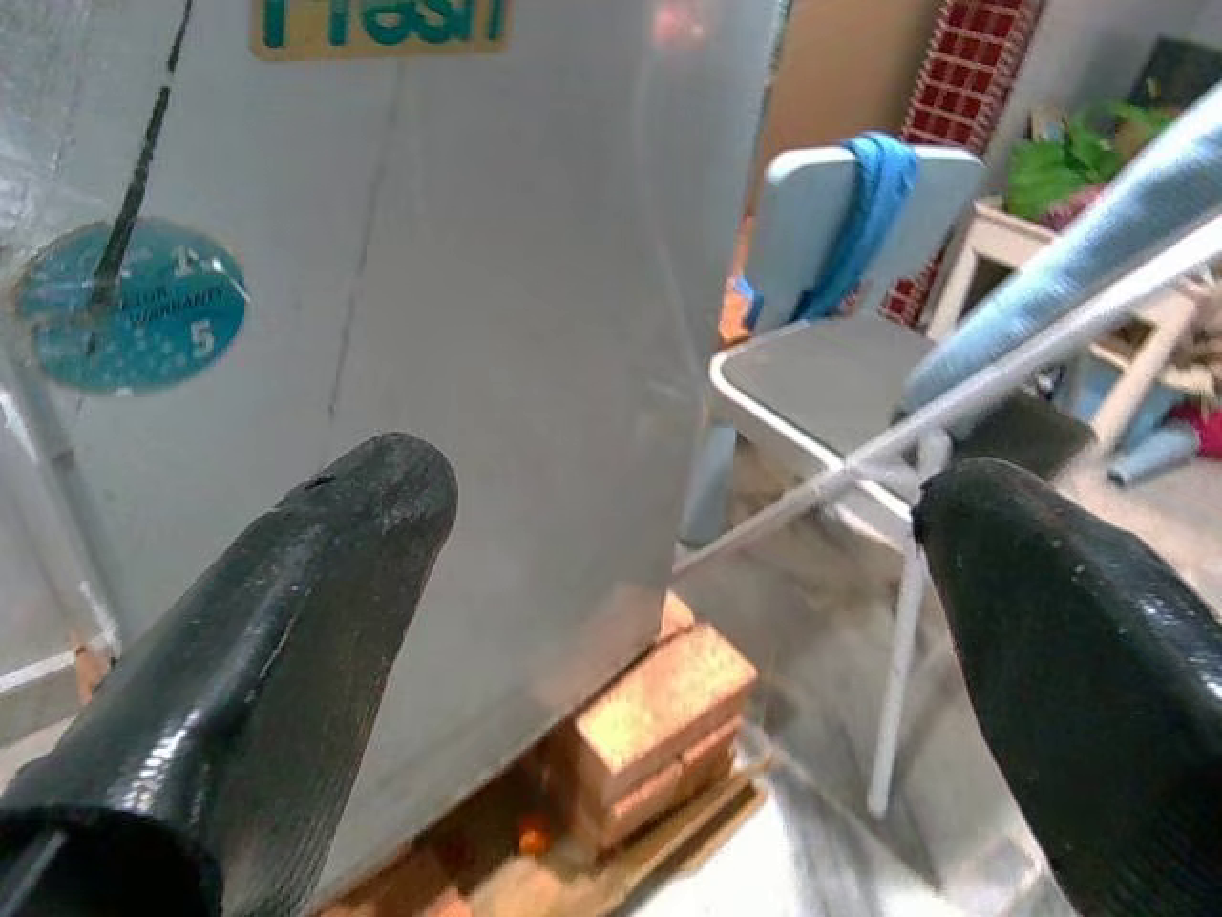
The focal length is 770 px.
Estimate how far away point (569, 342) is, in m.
0.49
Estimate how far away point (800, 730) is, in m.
1.01
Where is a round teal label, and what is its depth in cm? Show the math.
Location: (130, 306)
Endpoints: (126, 250), (141, 392)
Size in the image = sqrt((141 - 126)^2 + (392 - 250)^2) = 143 px
True size ≈ 5.8 cm
Distance = focal length * true size / size in the image = 770 * 5.8 / 143 = 31.2 cm
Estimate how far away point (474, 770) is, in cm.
67.1
